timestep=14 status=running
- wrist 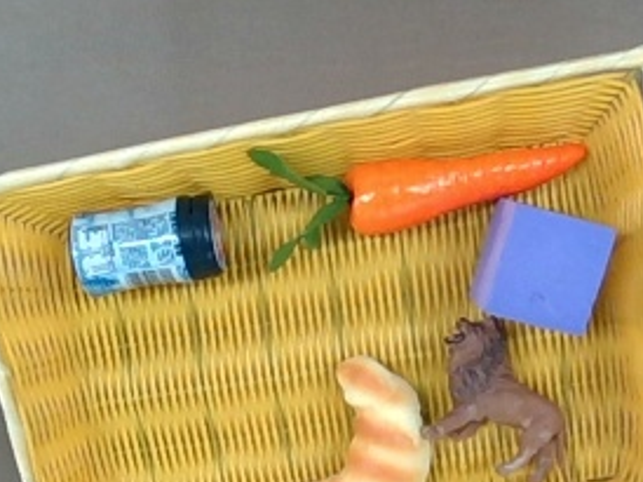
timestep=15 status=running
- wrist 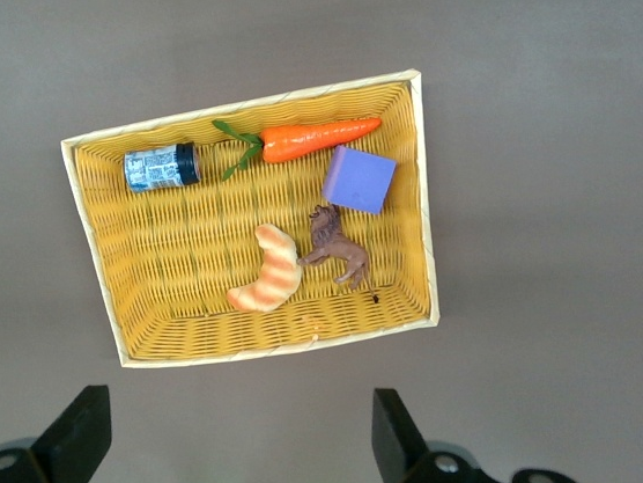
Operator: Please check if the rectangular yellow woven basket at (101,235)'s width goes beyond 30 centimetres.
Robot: yes
